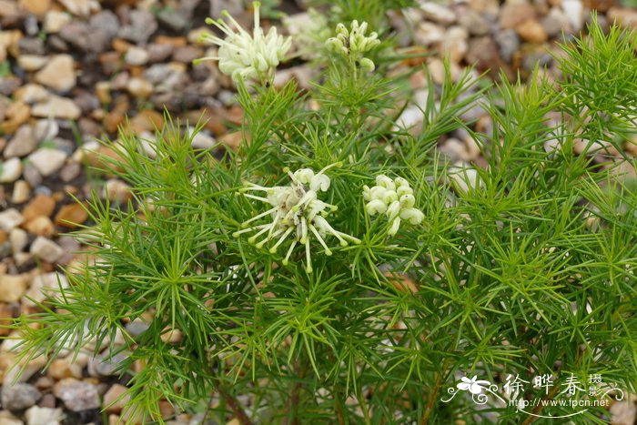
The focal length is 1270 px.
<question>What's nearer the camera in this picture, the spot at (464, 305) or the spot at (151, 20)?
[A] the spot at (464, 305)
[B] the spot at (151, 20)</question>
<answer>[A] the spot at (464, 305)</answer>
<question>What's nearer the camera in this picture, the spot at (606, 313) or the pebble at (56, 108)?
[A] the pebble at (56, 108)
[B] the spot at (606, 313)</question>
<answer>[B] the spot at (606, 313)</answer>
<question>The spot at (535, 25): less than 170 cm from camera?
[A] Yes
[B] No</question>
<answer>[A] Yes</answer>
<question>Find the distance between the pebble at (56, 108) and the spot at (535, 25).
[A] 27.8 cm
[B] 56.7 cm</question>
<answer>[A] 27.8 cm</answer>
